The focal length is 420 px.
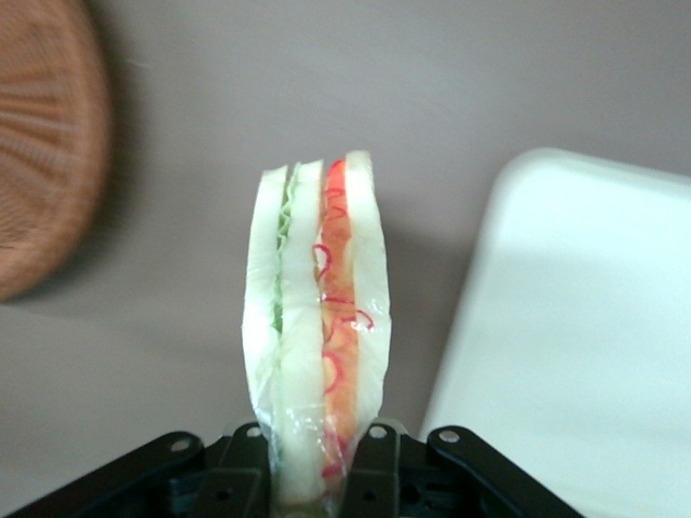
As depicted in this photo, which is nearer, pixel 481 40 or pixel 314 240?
pixel 314 240

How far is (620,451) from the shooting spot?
1.055ft

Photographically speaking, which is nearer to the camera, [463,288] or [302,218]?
[302,218]

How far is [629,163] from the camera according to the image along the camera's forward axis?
27.5 centimetres

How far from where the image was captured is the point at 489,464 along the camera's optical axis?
10.1cm

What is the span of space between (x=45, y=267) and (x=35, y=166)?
0.08 metres

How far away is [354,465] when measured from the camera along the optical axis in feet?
0.32

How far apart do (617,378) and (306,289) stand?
28.9cm

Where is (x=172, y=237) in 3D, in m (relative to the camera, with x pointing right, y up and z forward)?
(-0.136, 0.021, 0.322)

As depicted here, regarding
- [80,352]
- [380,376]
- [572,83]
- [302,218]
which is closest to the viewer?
[380,376]

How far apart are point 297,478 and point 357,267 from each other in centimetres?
6.1

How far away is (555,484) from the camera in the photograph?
336mm

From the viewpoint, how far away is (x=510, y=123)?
27.8cm

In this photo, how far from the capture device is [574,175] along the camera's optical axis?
278mm

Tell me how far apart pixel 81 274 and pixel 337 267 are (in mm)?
298

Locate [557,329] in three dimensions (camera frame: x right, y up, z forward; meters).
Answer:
(0.153, -0.048, 0.305)

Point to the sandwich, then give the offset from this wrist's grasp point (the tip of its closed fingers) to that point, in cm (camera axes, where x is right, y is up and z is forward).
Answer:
[315,324], offset (0.3, 3.5, -4.2)

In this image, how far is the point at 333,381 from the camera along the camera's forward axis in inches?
4.52

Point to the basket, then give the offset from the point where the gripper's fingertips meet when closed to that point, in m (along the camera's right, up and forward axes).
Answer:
[43, 140], offset (-0.209, 0.143, 0.139)

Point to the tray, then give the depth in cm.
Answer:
(583, 345), 30.5 cm
